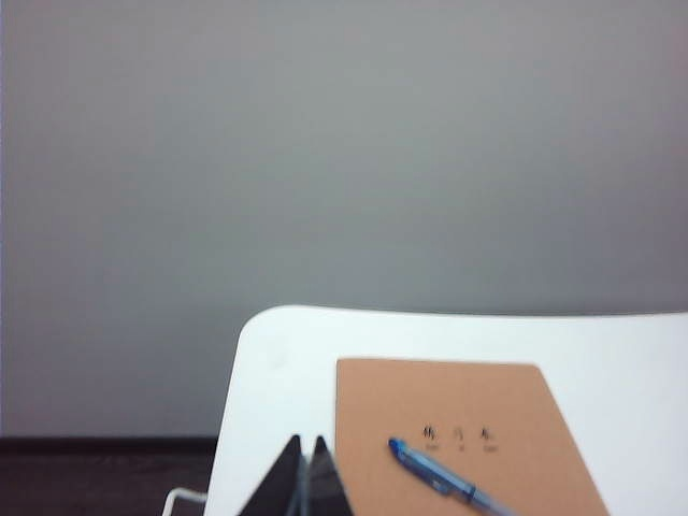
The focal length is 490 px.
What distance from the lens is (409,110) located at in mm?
728

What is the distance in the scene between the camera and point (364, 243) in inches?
33.52

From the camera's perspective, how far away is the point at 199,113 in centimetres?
72.0

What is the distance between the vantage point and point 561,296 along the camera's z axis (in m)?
0.922

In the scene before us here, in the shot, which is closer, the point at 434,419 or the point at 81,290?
the point at 434,419

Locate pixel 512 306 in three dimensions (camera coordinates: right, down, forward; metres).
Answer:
(0.304, 0.091, 0.933)

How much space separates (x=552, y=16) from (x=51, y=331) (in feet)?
3.291

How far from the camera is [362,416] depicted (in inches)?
14.97

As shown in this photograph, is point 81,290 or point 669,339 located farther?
point 81,290

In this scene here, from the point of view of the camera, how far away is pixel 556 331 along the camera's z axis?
48.4 cm

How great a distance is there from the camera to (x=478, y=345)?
1.517 ft

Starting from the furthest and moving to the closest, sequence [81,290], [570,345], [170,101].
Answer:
[81,290] → [170,101] → [570,345]

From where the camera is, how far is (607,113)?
740 mm

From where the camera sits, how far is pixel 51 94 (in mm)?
696

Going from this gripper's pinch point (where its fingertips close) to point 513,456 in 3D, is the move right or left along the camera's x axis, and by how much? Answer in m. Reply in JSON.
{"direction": "right", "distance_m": 0.125}

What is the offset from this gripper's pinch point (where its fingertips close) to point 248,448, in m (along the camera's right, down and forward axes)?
(-0.066, 0.098, 0.257)

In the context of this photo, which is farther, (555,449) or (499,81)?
(499,81)

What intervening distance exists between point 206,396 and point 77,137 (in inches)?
22.75

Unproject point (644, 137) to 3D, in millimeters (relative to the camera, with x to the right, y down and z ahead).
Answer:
(452, -190, 761)

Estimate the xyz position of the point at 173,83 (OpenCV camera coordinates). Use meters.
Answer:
(-0.255, -0.250, 0.696)

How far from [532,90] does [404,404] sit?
21.14 inches

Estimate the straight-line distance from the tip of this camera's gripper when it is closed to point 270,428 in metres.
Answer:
0.292

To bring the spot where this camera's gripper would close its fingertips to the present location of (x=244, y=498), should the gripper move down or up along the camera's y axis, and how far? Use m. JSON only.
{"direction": "down", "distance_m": 0.118}

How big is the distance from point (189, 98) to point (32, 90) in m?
0.218

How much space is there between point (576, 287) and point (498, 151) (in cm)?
32.5

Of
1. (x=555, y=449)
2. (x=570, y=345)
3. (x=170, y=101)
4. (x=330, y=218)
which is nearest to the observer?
(x=555, y=449)

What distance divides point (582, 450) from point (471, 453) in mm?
84
